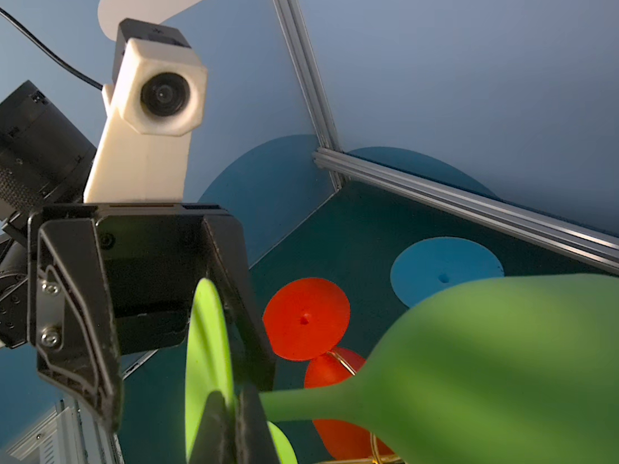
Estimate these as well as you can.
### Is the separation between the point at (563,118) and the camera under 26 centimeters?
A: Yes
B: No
B: No

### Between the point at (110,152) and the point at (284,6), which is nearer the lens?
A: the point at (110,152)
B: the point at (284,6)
A: the point at (110,152)

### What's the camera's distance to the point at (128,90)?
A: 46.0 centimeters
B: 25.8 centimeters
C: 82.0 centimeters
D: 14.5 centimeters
D: 14.5 centimeters

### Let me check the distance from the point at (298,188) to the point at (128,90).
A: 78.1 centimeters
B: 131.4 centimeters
A: 78.1 centimeters

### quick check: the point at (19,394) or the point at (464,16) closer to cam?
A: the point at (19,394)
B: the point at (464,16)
B: the point at (464,16)

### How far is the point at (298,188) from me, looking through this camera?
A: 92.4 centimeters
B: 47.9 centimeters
A: 92.4 centimeters

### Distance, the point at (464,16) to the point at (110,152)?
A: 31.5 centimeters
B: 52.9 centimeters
B: 52.9 centimeters

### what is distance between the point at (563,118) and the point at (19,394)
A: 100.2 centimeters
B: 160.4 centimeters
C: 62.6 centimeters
A: 100.2 centimeters

